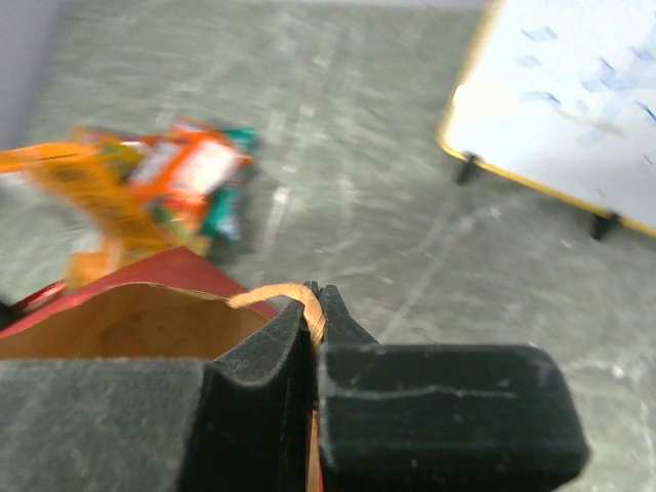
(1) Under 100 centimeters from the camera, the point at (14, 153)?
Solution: yep
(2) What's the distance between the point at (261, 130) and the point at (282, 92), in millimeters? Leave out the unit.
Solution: 60
